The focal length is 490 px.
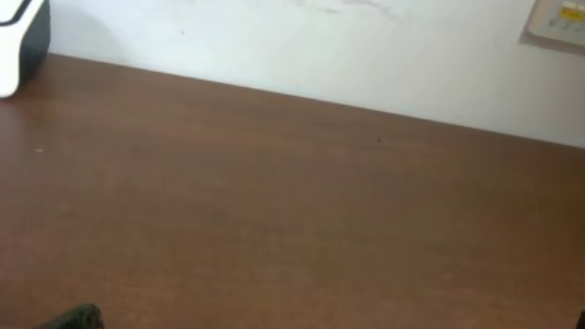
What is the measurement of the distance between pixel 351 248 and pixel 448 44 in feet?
1.129

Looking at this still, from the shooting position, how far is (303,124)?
566mm

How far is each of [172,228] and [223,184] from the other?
0.073 metres

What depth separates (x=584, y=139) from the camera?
679 millimetres

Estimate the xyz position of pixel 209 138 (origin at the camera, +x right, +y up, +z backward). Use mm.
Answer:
(-82, 27, -498)

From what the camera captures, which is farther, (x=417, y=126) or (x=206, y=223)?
(x=417, y=126)

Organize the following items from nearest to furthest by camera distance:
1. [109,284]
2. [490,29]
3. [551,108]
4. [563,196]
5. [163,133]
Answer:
[109,284] → [163,133] → [563,196] → [490,29] → [551,108]

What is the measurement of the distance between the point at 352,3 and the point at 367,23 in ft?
0.100

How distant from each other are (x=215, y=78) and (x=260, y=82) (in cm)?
5.7

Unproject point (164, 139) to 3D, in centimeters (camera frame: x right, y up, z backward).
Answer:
(-12.1, 2.4, -47.9)

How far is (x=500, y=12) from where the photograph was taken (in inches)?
22.95

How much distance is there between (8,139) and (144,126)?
0.114 meters

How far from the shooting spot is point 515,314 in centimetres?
35.6

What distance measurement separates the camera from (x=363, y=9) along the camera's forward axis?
0.582 metres

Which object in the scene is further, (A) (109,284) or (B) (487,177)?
(B) (487,177)

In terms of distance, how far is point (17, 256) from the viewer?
325 mm

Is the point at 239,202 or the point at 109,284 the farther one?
the point at 239,202

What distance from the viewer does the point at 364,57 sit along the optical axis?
0.612m

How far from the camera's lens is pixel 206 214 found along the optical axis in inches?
15.48

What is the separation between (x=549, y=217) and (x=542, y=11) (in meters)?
0.268

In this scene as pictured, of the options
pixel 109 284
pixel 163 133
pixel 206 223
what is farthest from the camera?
pixel 163 133

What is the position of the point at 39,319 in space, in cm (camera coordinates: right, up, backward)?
(-14.2, -8.7, -28.8)

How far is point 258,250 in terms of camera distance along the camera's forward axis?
36.9 centimetres
